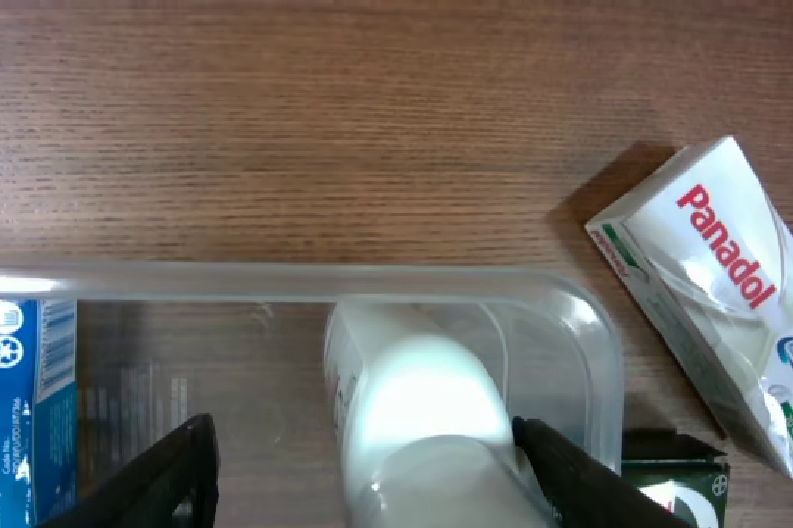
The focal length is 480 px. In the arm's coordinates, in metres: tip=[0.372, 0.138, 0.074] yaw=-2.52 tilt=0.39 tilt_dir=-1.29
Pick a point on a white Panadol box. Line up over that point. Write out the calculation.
White Panadol box: pixel (720, 294)
Spot straight below the gripper: (375, 438)
Gap right in the picture ≈ 0.126 m
Gap up in the picture ≈ 0.021 m
Picture right, in the arm's axes = (cos(yaw), sin(yaw)) = (cos(-2.52), sin(-2.52)) = (-0.813, -0.582)
Picture up, in the arm's axes = (-sin(yaw), cos(yaw)) = (0.582, -0.813)
Move = gap right × picture right + gap up × picture up = 0.126 × (-0.813, -0.582) + 0.021 × (0.582, -0.813) = (-0.090, -0.090) m
New position = tip + move = (0.372, 0.138) + (-0.090, -0.090) = (0.282, 0.048) m
Length of the move = √((-0.090)² + (-0.090)²) = 0.127 m
Lined up already (within 0.02 m)? 0.127 ≥ 0.02, so no
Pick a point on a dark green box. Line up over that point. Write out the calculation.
Dark green box: pixel (676, 478)
Spot straight below the gripper: (375, 438)
Gap right in the picture ≈ 0.114 m
Gap up in the picture ≈ -0.045 m
Picture right, in the arm's axes = (cos(yaw), sin(yaw)) = (cos(-2.52), sin(-2.52)) = (-0.813, -0.582)
Picture up, in the arm's axes = (-sin(yaw), cos(yaw)) = (0.582, -0.813)
Move = gap right × picture right + gap up × picture up = 0.114 × (-0.813, -0.582) + (-0.045) × (0.582, -0.813) = (-0.119, -0.030) m
New position = tip + move = (0.372, 0.138) + (-0.119, -0.030) = (0.253, 0.108) m
Length of the move = √((-0.119)² + (-0.030)²) = 0.123 m
Lined up already (within 0.02 m)? 0.123 ≥ 0.02, so no
